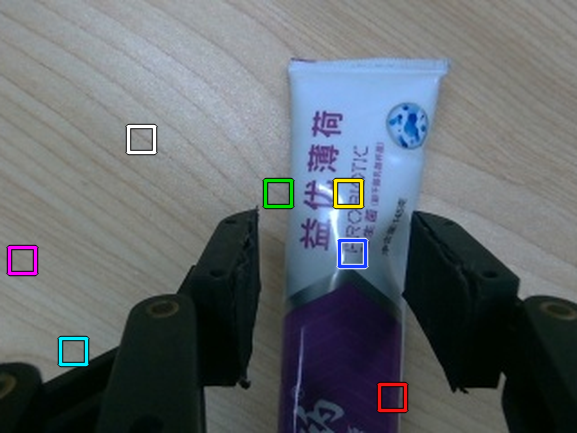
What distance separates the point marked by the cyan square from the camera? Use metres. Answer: Looks like 0.123 meters.
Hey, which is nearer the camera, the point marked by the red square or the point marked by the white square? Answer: The point marked by the red square, it seems.
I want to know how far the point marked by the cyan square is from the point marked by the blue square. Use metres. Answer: My estimate is 0.092 meters.
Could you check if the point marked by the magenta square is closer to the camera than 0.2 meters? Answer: yep
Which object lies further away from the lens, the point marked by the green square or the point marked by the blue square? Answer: The point marked by the green square, I'd say.
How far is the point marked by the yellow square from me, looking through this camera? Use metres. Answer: Around 0.102 meters.
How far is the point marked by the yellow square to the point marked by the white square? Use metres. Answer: The distance is about 0.068 meters.
